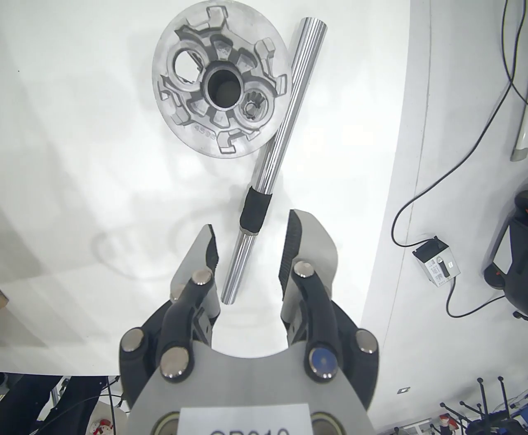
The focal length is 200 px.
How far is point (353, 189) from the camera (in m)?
0.170
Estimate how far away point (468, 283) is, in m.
1.033
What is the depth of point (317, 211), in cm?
17.8
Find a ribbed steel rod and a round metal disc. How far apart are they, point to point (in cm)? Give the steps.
Ribbed steel rod: pixel (273, 148), depth ~ 14.1 cm
Round metal disc: pixel (221, 79), depth ~ 8.2 cm
Offset across the image ~ 2.8 cm
Depth offset = 14.1 - 8.2 = 5.9 cm
Total distance = sqrt(offset across the image**2 + depth offset**2) = sqrt(2.8**2 + 5.9**2) = 6.5 cm
